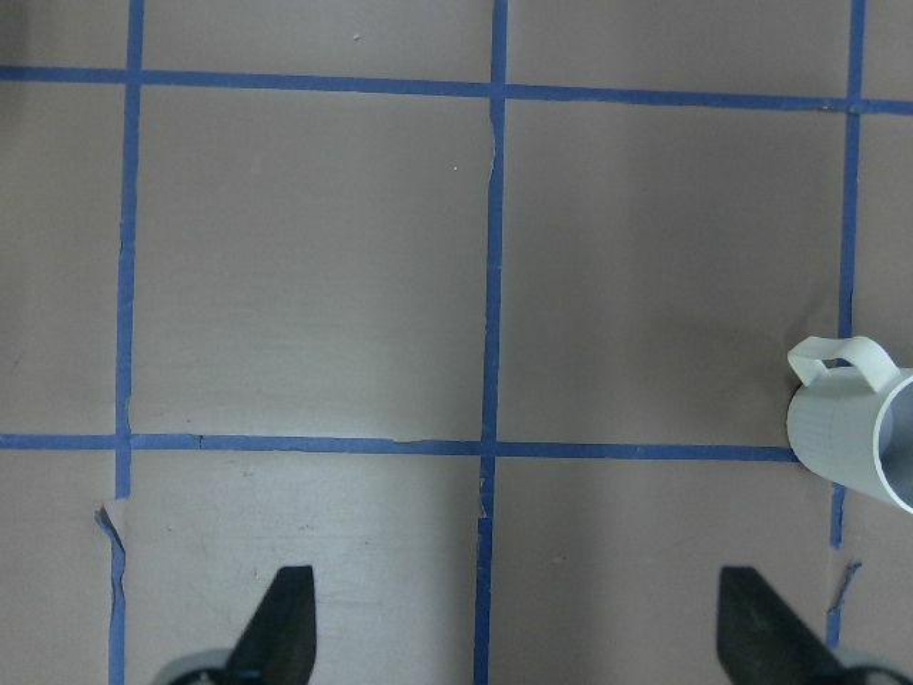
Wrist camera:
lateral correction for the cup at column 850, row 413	right
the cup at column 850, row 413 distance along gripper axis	22 centimetres
